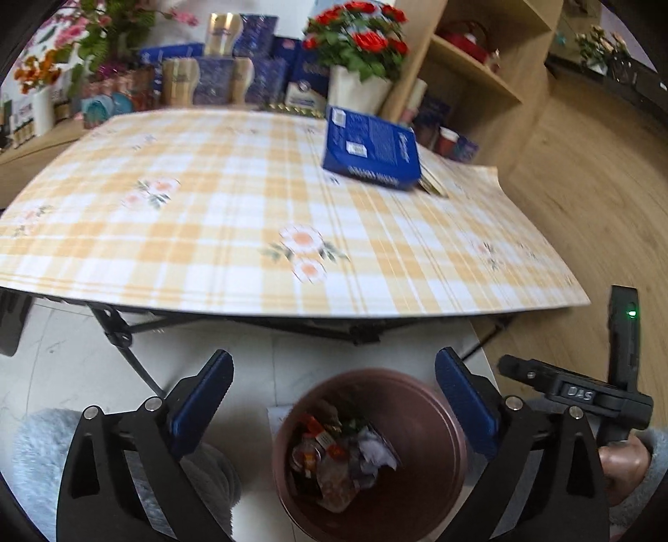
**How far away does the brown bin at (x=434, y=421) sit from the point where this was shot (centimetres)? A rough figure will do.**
32 centimeters

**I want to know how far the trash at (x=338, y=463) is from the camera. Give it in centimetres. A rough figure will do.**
36 centimeters

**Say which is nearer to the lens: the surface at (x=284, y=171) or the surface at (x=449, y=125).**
the surface at (x=284, y=171)

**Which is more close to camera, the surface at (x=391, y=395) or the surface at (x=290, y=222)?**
the surface at (x=290, y=222)

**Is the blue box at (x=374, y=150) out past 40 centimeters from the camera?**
nope

